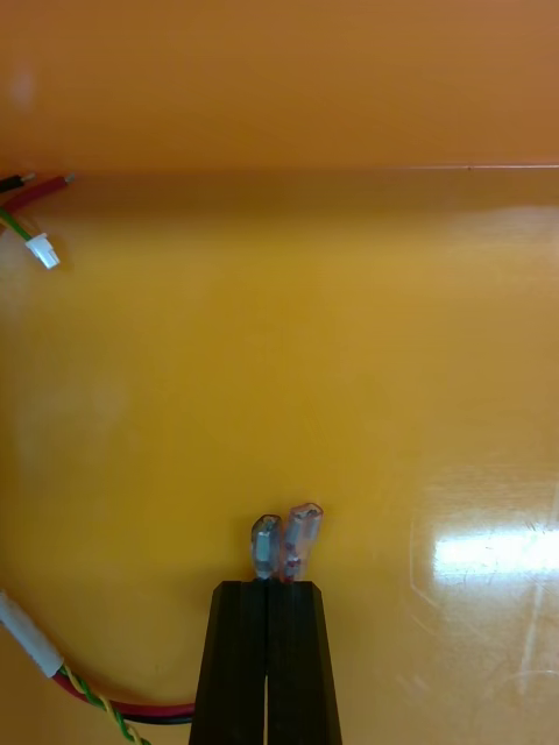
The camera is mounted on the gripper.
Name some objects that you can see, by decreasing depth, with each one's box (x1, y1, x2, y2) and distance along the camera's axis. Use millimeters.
red and black cable: [52, 669, 194, 725]; 116 mm
cable with white connector: [0, 207, 59, 269]; 83 mm
red and black cable: [2, 176, 73, 213]; 83 mm

